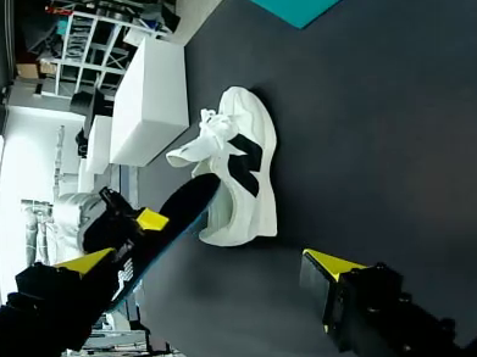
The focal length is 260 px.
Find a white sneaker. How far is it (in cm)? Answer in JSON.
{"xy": [233, 148], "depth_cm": 40.9}
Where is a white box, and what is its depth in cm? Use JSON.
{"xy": [149, 107], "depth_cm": 64.6}
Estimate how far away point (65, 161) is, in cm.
419.6
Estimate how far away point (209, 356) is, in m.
0.52
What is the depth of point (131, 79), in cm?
79.1
